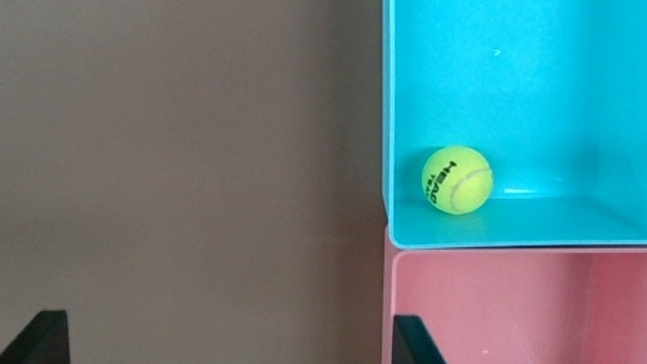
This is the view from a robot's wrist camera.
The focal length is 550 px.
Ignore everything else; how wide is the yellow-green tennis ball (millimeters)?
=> Approximately 64 mm
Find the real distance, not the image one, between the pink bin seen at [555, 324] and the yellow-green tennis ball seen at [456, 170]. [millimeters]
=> Approximately 233 mm
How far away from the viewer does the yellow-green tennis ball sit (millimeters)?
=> Approximately 523 mm
